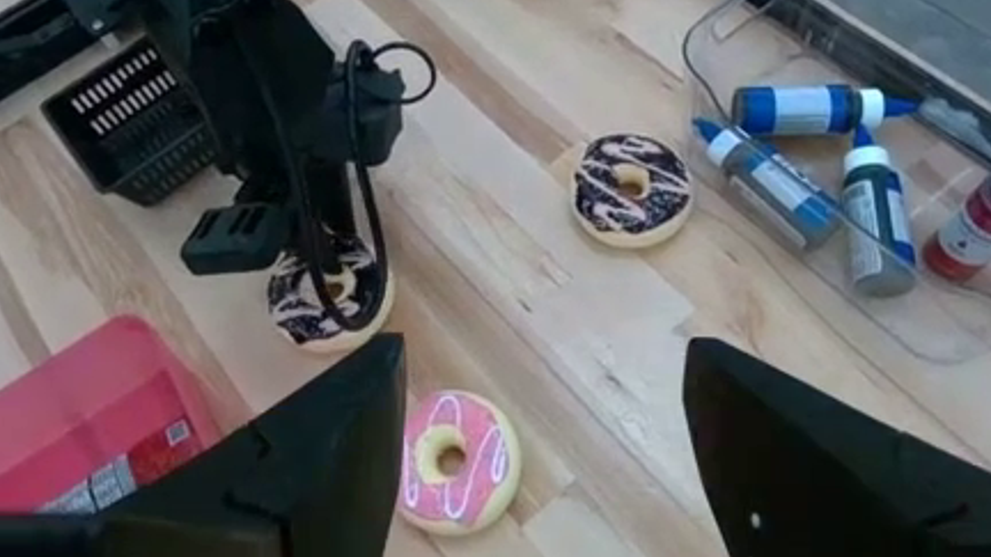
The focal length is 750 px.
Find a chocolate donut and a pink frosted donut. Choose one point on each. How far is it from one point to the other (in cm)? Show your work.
Chocolate donut: at (631, 179), depth ≈ 51.3 cm
Pink frosted donut: at (455, 503), depth ≈ 41.7 cm
Offset across the image ≈ 22.3 cm
Depth offset = 51.3 - 41.7 = 9.6 cm
Straight-line distance = √(offset across the image² + depth offset²) = √(22.3² + 9.6²) = 24.3 cm
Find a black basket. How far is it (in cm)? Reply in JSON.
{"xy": [127, 122], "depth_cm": 60.2}
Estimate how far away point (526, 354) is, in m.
0.485
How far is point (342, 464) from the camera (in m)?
0.073
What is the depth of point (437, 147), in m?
0.569
